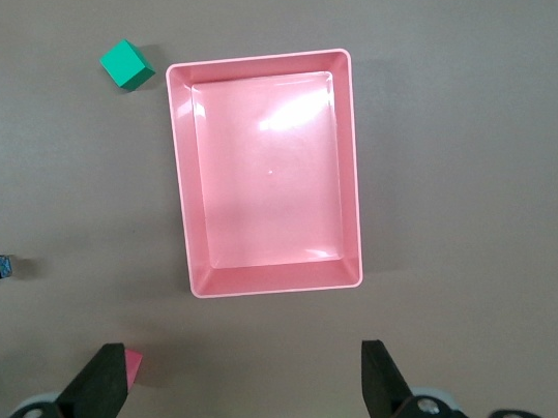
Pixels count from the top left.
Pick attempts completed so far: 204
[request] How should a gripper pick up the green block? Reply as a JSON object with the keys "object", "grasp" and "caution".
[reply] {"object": "green block", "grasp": "turn the gripper to line up with two opposite side faces, then close on them from above", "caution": "avoid bumping the nearby tray"}
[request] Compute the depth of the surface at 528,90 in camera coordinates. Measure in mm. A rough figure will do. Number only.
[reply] 605
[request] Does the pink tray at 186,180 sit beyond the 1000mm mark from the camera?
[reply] Nope
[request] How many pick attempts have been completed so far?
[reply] So far, 204 pick attempts have been completed.
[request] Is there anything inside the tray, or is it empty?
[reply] The tray is empty.
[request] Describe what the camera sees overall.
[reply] A glossy pink rectangular tray sits on a plain grey surface, with a green block near its upper left corner. A small blue object is cut off at the left edge, and a pink object is partly hidden behind the gripper at the lower left. Two dark gripper fingers reach in from the bottom of the view.
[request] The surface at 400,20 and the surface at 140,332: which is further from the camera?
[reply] surface at 140,332
